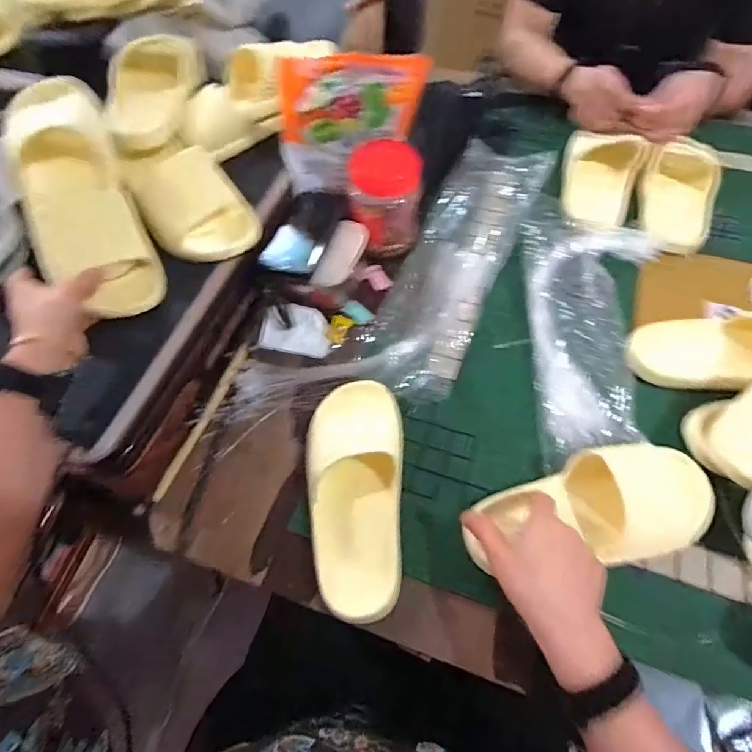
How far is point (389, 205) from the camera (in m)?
0.60
